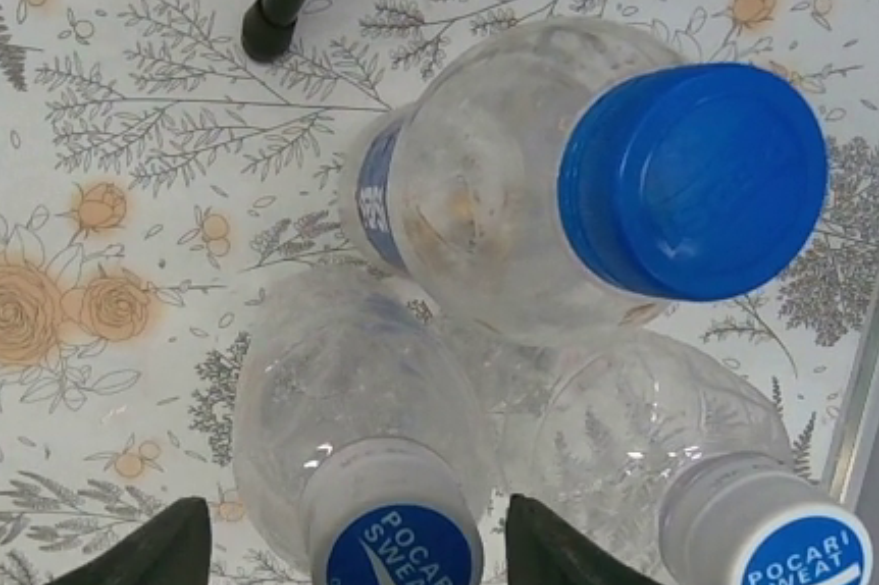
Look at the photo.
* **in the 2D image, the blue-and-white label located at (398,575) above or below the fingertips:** Below.
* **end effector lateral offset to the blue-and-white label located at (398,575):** 0.7 centimetres to the right.
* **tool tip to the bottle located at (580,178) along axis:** 1.2 centimetres.
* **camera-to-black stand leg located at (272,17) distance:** 27.5 centimetres.
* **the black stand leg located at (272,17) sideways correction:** 3.2 centimetres to the left.
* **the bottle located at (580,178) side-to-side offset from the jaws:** 3.0 centimetres to the right.
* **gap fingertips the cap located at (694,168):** 8.2 centimetres.
